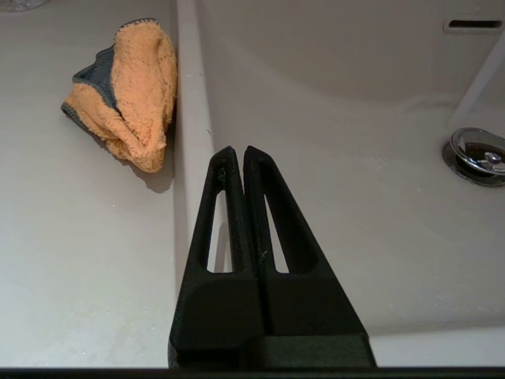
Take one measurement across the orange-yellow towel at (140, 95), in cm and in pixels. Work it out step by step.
Actual size ≈ 7.3 cm
Edges: (101, 141), (176, 54)
Size in the image = √((176 - 101)² + (141 - 54)²) = 115 px
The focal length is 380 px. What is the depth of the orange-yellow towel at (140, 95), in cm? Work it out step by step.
Distance from the camera = focal length × actual size / size in the image = 380 × 7.3 / 115 = 24.1 cm
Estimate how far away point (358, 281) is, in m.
0.247
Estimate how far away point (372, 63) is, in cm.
39.7
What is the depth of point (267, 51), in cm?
39.0
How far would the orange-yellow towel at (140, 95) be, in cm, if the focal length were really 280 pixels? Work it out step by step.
Distance from the camera = focal length × actual size / size in the image = 280 × 7.3 / 115 = 17.8 cm
